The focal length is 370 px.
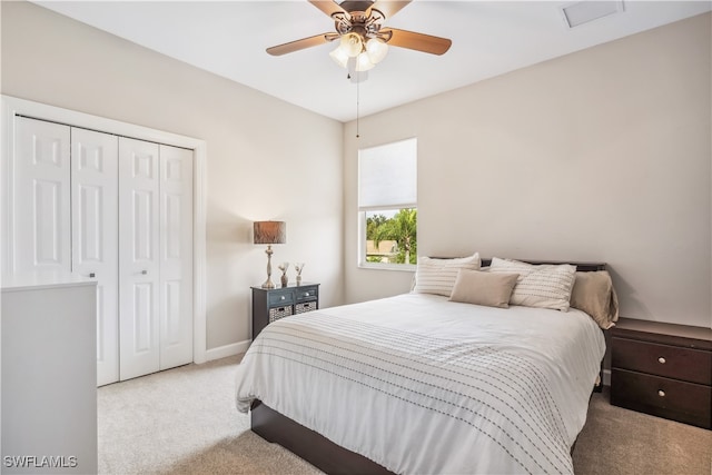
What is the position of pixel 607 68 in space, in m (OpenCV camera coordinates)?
(2.11, -1.41, 3.06)

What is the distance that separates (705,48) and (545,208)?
154 centimetres

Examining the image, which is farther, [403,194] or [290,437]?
[403,194]

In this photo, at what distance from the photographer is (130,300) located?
123 inches

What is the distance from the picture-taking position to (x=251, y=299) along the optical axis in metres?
3.96

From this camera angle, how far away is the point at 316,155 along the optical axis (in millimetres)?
4723

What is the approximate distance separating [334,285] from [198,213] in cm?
207

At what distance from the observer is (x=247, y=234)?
3.93m

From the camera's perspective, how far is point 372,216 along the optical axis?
486 centimetres

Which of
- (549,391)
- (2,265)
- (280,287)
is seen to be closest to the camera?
(549,391)

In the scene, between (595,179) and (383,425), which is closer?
(383,425)

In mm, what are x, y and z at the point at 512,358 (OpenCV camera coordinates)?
(679, 527, 1589)

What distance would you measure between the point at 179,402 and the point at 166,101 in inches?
101

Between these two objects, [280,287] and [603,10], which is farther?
[280,287]

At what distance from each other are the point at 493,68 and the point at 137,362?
165 inches

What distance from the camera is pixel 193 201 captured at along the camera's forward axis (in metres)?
3.53

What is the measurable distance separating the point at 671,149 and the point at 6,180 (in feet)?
15.7

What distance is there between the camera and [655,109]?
2.85 meters

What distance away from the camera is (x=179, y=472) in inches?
73.4

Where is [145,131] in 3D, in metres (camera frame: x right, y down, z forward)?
(-1.81, -0.91, 3.14)

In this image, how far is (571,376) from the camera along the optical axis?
179 centimetres

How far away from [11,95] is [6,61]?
221 millimetres

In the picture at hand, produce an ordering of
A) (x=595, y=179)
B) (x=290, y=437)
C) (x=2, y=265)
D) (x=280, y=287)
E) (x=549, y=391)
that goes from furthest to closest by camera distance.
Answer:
1. (x=280, y=287)
2. (x=595, y=179)
3. (x=2, y=265)
4. (x=290, y=437)
5. (x=549, y=391)
